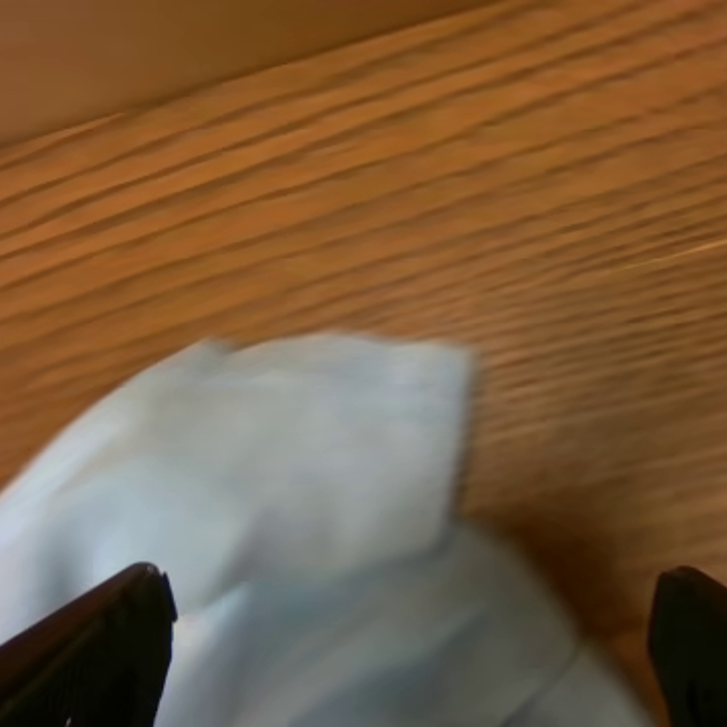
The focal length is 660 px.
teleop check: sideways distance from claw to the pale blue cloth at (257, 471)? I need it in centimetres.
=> Left 3.6 centimetres
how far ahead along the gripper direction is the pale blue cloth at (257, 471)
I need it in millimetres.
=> About 55 millimetres
